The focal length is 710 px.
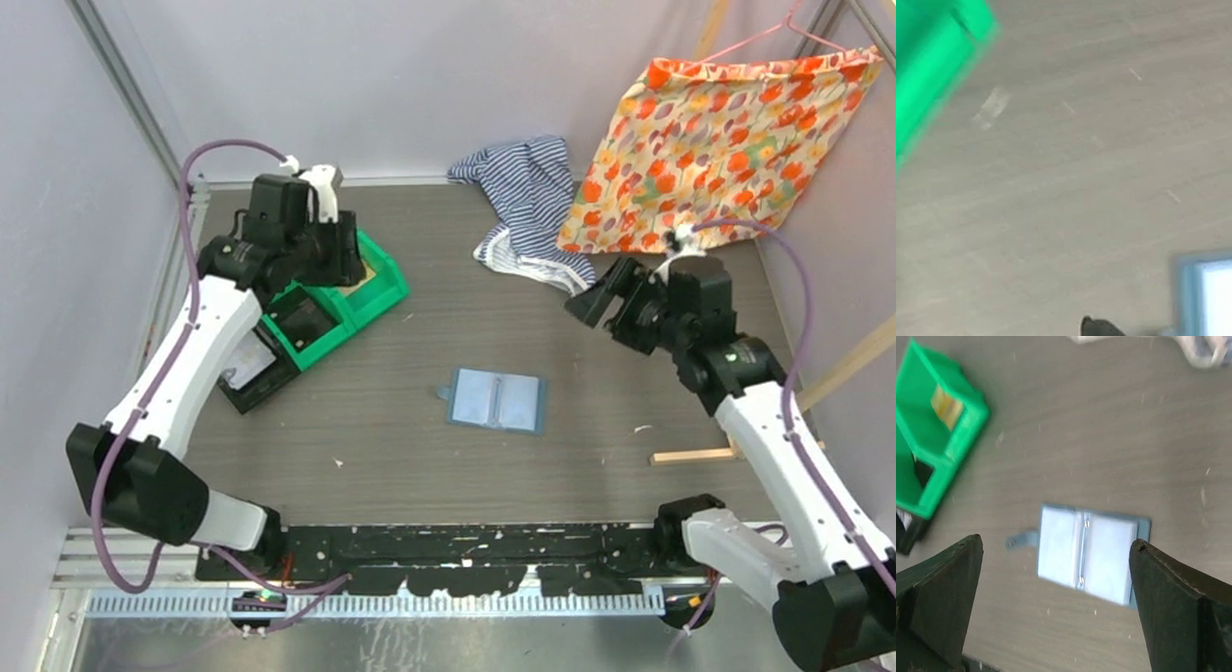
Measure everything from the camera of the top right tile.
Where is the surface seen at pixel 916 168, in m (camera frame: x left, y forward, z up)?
(0.076, 0.359, -0.001)

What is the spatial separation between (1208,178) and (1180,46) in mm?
75

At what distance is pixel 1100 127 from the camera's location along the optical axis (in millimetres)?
390

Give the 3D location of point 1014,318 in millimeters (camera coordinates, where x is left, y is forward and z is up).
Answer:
(27, 373, -81)

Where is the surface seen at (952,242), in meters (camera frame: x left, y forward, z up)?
(0.059, 0.363, -0.039)

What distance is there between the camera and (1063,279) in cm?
38.2

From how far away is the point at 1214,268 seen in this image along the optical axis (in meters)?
0.404

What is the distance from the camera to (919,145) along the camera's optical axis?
36.0 centimetres

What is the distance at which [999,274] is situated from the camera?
1.217ft

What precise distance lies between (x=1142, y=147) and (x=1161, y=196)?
0.029 m

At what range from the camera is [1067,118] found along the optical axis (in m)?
0.385

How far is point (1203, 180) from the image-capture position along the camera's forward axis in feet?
1.341

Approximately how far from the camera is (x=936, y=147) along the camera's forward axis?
0.362 meters

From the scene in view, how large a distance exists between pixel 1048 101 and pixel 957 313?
12.2cm

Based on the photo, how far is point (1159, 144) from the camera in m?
0.401
